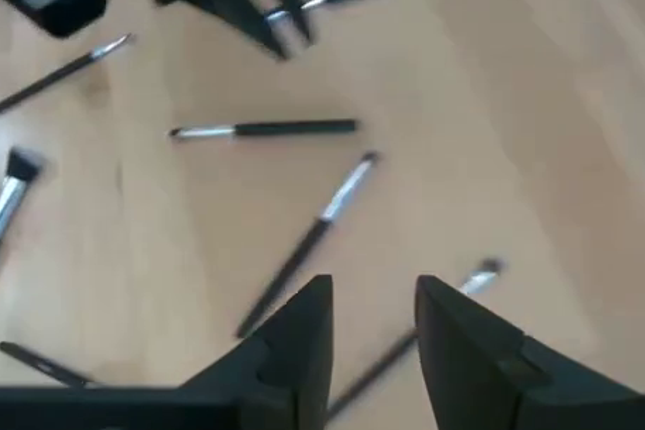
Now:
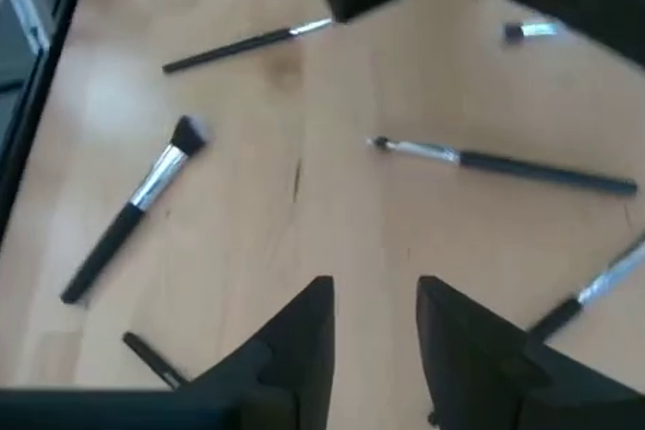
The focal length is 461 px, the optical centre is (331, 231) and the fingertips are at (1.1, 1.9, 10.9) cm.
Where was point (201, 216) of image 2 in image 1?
[47, 231]
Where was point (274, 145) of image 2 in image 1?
[96, 157]
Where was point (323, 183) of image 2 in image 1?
[139, 179]
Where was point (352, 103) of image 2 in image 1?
[151, 106]
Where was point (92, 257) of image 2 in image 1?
out of view
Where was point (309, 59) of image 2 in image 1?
[112, 77]
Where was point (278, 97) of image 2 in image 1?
[94, 114]
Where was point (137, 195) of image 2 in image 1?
out of view
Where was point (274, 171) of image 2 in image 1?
[100, 178]
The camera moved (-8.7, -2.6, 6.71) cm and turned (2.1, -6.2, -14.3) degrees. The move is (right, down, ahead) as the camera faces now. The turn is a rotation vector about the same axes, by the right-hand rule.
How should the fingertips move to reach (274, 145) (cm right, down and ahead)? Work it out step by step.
Match in image 1: (96, 157)
Lens distortion: small
Corrected for the turn = (96, 157) rotated by (-2.1, 6.2, 14.3) degrees = (178, 130)
Shift in x = 178 − 274 = -96 px
Pixels from centre = 178 − 331 = -153 px
Depth = (focal length × move right − pixels from centre × move ahead) / shift = (461 × (-8.7) − (-153) × 6.71) / (-96) = (-4010.7 − (-1026.63)) / (-96) = -2984.07 / (-96) = 31.1 cm
Right of the camera = (x − centre x) × depth / focal length = (274 − 331) × 31.1 / 461 = -3.8 cm
Down from the camera = (y − centre y) × depth / focal length = (145 − 231) × 31.1 / 461 = -5.8 cm
From the fingertips = (right, down, depth) − fingertips = (-3.8, -5.8, 31.1) − (1.1, 1.9, 10.9) = (-4.9, -7.7, 20.2) cm
Between the fingers? no
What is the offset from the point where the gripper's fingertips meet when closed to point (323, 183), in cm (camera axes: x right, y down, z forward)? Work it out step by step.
Match in image 1: (139, 179)
Lens distortion: small
Corrected for the turn = (139, 179) rotated by (-2.1, 6.2, 14.3) degrees = (211, 160)
Shift in x = 211 − 323 = -112 px
Pixels from centre = 211 − 331 = -120 px
Depth = (focal length × move right − pixels from centre × move ahead) / shift = (461 × (-8.7) − (-120) × 6.71) / (-112) = (-4010.7 − (-805.2)) / (-112) = -3205.5 / (-112) = 28.6 cm
Right of the camera = (x − centre x) × depth / focal length = (323 − 331) × 28.6 / 461 = -0.5 cm
Down from the camera = (y − centre y) × depth / focal length = (183 − 231) × 28.6 / 461 = -3.0 cm
From the fingertips = (right, down, depth) − fingertips = (-0.5, -3.0, 28.6) − (1.1, 1.9, 10.9) = (-1.6, -4.9, 17.7) cm
Between the fingers? no
